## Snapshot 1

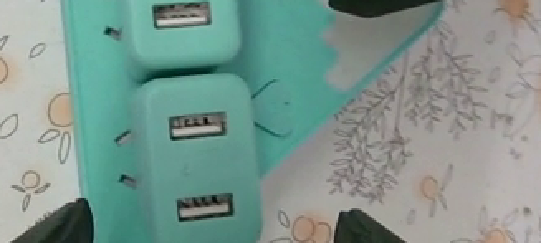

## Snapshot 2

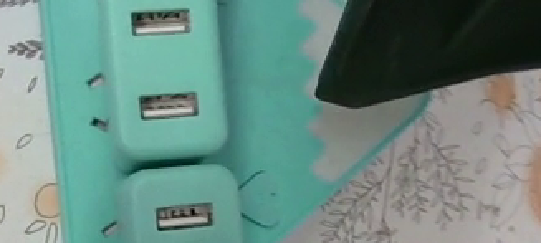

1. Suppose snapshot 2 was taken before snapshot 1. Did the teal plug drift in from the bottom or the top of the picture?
the bottom
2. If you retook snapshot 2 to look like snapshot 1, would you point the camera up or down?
down
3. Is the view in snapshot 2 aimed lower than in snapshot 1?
no
